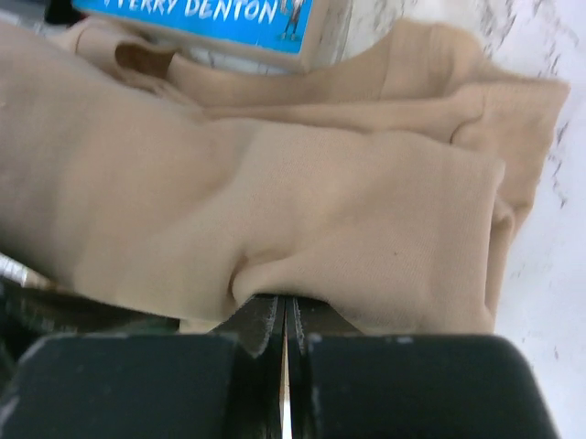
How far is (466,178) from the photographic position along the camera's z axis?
12.4 centimetres

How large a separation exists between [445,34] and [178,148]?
0.126m

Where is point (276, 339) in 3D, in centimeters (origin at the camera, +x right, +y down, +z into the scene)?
(-0.3, 2.5, 7.4)

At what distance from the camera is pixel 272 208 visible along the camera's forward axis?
0.126 meters

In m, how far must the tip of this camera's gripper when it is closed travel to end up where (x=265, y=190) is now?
0.039

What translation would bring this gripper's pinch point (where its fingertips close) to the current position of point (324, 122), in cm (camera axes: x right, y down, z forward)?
(1.8, -6.8, 2.3)

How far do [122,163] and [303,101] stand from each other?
9.7 cm

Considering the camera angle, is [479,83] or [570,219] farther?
[570,219]

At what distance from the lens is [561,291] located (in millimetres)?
179

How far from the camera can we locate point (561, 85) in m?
0.156

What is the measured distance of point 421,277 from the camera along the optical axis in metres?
0.116

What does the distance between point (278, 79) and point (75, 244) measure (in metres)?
0.125

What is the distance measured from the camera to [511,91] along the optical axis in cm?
14.9

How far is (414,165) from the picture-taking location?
0.418 feet

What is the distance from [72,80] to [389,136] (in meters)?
0.127

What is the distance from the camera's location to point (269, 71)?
0.640ft

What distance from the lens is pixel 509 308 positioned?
18.3 cm

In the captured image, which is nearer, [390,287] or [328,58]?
[390,287]

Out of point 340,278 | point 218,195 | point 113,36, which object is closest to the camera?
point 340,278

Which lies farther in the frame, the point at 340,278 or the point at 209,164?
the point at 209,164

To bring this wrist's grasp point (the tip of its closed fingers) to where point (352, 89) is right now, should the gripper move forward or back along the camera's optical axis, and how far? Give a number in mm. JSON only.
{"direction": "forward", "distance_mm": 36}

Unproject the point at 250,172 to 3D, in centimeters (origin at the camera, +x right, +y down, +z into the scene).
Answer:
(-1.5, -1.7, 13.1)

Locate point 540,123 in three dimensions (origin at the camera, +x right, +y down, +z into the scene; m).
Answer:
(0.112, -0.044, 0.159)

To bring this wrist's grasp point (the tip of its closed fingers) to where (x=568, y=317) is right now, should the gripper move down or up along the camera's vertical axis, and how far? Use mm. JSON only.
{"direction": "down", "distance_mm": 29}

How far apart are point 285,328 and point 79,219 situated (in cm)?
10.4

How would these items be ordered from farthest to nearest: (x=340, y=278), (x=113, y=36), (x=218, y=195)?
(x=113, y=36), (x=218, y=195), (x=340, y=278)
